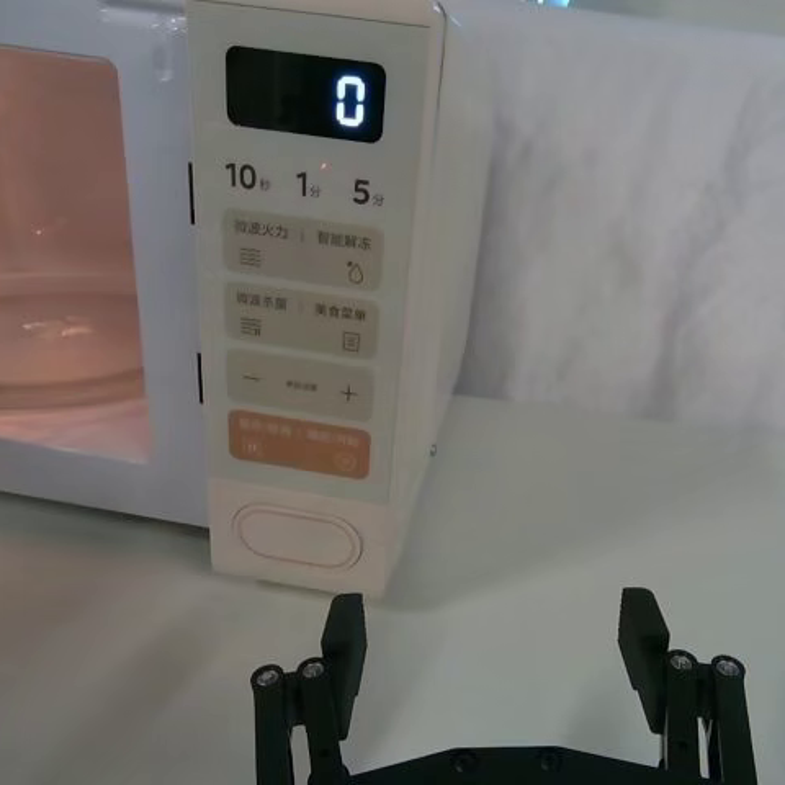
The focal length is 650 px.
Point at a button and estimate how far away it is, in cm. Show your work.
Position in the image: (293, 538)
Edge pixels: (233, 527), (361, 548)
Size in the image = sqrt((361 - 233)**2 + (548 - 527)**2) = 130 px
True size ~ 5.7 cm
Depth = focal length * true size / size in the image = 650 * 5.7 / 130 = 28.5 cm
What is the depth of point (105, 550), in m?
0.312
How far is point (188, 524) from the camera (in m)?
0.315
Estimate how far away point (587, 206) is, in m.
0.547
